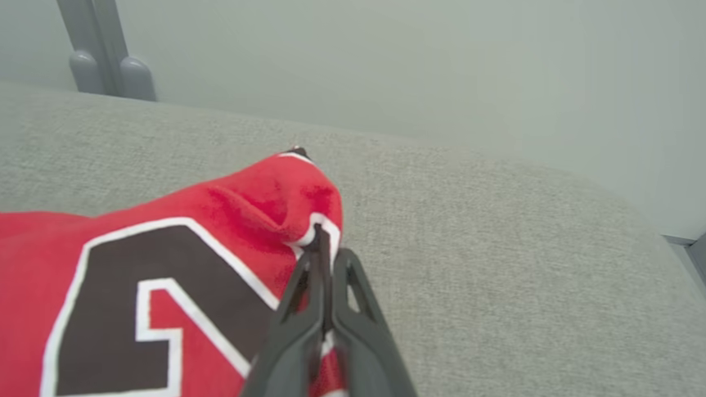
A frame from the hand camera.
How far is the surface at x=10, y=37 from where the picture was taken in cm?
50.9
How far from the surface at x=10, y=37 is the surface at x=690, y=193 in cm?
102.2
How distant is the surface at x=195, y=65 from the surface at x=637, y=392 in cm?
55.8
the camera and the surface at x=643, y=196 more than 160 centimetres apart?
No.
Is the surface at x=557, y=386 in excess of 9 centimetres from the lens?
Yes.
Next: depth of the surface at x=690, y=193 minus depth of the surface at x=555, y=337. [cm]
47.3
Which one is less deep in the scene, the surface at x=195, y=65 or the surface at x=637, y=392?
surface at x=637, y=392
